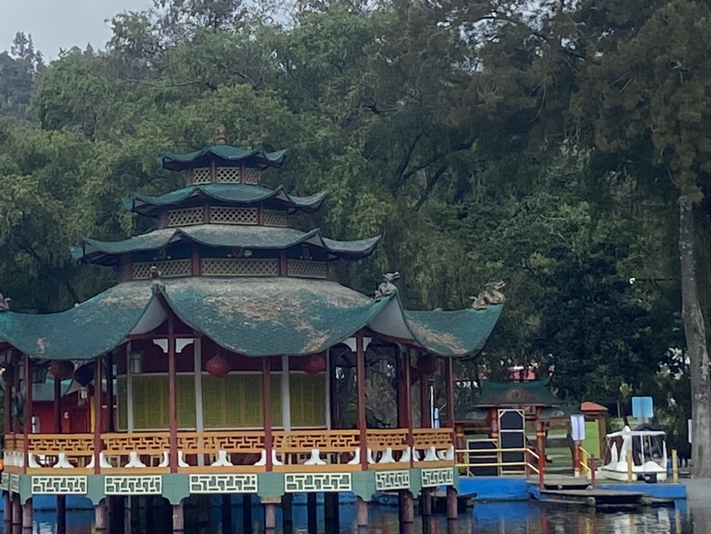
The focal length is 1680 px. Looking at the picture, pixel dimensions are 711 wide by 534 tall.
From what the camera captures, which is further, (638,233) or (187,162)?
(638,233)

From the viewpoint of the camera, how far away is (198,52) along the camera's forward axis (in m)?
73.2

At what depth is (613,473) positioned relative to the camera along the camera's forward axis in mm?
55671

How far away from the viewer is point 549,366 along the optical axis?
213 ft

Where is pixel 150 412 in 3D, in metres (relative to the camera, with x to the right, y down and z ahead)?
(-5.60, 3.95, 46.06)

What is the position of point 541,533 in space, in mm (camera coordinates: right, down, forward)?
(4557, 6565, 43068)

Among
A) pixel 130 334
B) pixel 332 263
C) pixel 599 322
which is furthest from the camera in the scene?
pixel 599 322

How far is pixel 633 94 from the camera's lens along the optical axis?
55582 mm

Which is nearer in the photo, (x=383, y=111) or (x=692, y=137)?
(x=692, y=137)

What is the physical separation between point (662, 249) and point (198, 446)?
25.9 meters

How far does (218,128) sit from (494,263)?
12039 mm

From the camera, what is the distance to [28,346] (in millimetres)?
43148

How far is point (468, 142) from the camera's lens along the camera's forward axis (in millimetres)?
66941

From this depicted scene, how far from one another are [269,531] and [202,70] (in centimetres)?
3588

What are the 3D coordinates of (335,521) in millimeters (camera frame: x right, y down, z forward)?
(-571, 6760, 45701)

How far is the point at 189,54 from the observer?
2897 inches

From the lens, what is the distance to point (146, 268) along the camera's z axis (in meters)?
47.2

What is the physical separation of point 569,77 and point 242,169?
54.0ft

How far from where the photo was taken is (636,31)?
2341 inches

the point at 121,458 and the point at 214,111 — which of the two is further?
the point at 214,111

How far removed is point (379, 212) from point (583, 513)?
17.4 meters

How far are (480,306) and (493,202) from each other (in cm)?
2041

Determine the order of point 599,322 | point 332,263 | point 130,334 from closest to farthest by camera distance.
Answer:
point 130,334, point 332,263, point 599,322
